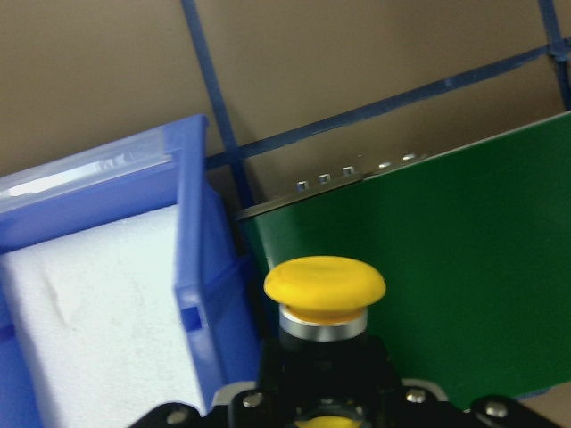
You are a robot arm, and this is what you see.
<question>6 cm: is the yellow button at (327, 289) wider than that?</question>
<answer>no</answer>
